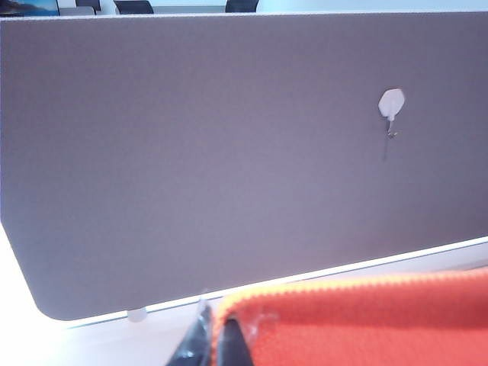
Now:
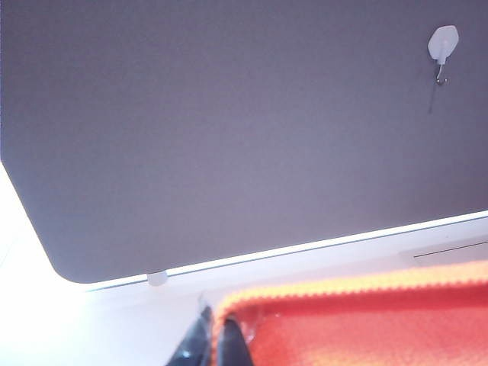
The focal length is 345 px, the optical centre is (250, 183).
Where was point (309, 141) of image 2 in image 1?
[280, 185]
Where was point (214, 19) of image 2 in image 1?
[195, 84]
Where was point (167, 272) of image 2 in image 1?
[146, 309]
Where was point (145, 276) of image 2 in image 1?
[125, 313]
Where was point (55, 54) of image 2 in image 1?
[53, 112]
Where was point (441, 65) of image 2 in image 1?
[391, 122]
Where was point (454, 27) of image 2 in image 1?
[400, 90]
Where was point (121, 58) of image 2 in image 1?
[112, 115]
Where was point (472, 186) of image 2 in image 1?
[427, 224]
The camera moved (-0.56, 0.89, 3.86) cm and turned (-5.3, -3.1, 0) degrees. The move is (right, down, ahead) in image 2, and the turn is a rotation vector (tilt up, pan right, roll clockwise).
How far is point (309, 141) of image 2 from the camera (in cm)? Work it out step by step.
Match in image 1: (280, 185)
Lens distortion: small
Without the rotation = (280, 185) rotated by (5.3, 3.1, 0) degrees = (299, 153)
Disparity in y = 153 − 141 = 12 px
Pixels from centre = 153 − 183 = -30 px
Depth = (focal length × move down − pixels from centre × move ahead) ÷ disparity = (345 × 0.89 − (-30) × 3.86) ÷ 12 = (307.05 − (-115.8)) ÷ 12 = 422.85 ÷ 12 = 35.2 cm
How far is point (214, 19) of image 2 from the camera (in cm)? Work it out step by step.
Match in image 1: (195, 84)
Lens distortion: small
Without the rotation = (195, 84) rotated by (5.3, 3.1, 0) degrees = (213, 49)
Disparity in y = 49 − 19 = 30 px
Pixels from centre = 49 − 183 = -134 px
Depth = (focal length × move down − pixels from centre × move ahead) ÷ disparity = (345 × 0.89 − (-134) × 3.86) ÷ 30 = (307.05 − (-517.24)) ÷ 30 = 824.29 ÷ 30 = 27.5 cm
